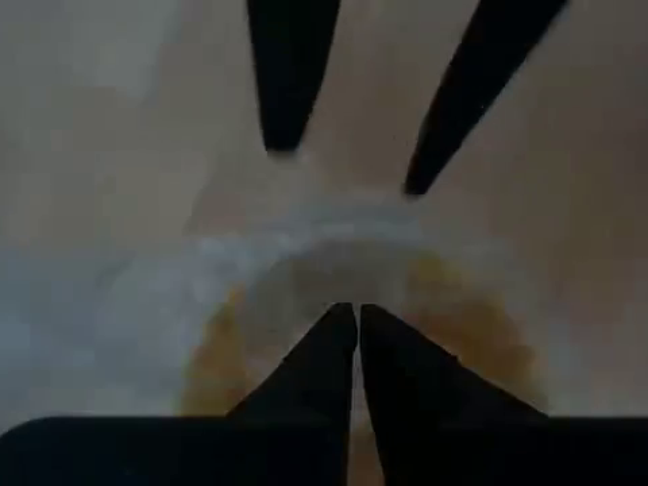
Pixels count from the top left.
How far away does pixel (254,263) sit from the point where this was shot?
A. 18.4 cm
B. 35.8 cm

A

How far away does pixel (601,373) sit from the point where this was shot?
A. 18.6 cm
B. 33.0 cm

A

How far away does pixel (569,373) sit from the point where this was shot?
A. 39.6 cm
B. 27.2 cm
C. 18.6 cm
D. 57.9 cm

C

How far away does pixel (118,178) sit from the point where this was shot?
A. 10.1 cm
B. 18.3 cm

B

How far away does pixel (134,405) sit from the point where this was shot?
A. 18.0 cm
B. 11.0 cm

A

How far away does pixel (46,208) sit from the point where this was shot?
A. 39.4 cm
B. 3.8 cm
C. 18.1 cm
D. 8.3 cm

C

